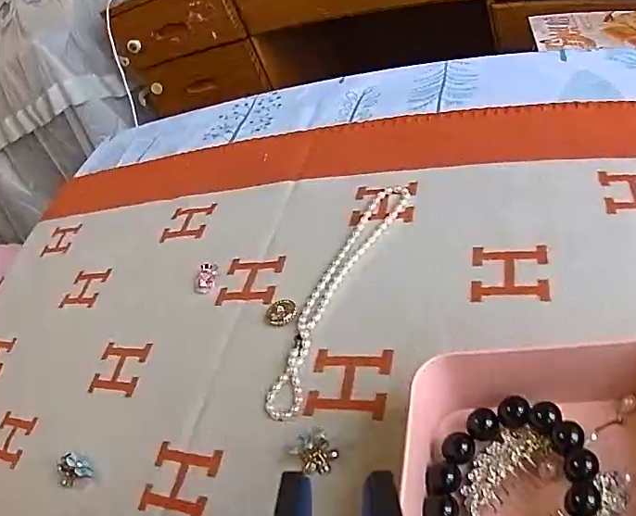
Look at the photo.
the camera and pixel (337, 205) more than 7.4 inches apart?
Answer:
Yes.
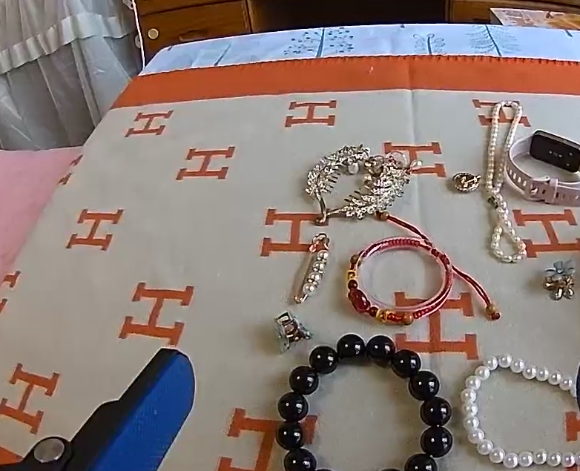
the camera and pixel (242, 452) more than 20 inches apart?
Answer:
No.
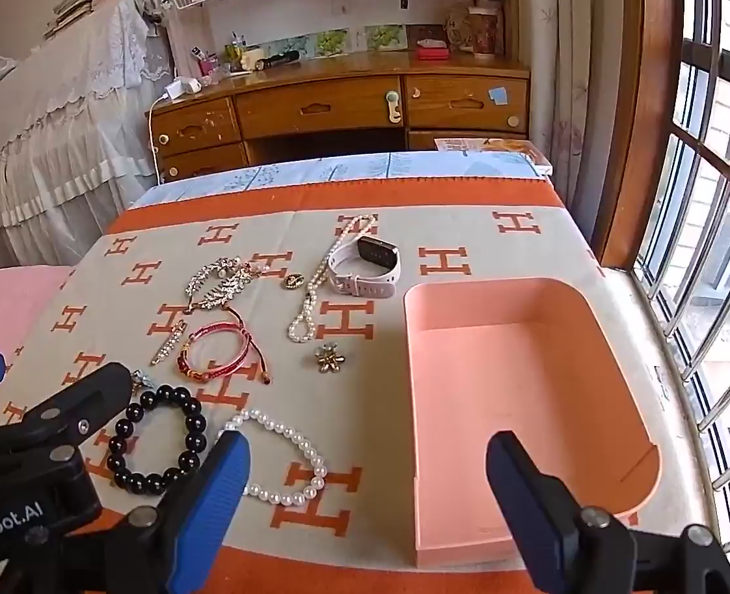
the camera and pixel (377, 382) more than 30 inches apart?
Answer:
No.
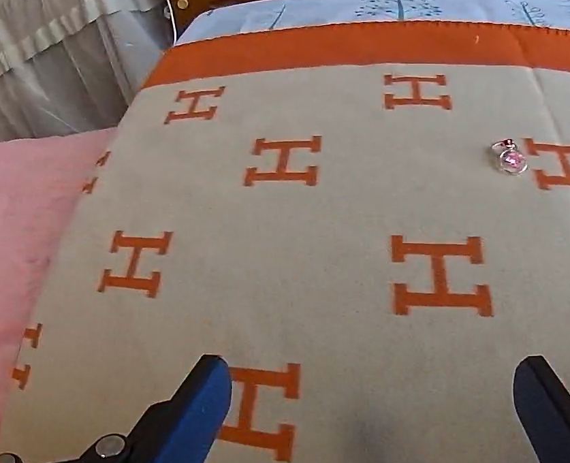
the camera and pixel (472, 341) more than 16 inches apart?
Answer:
No.
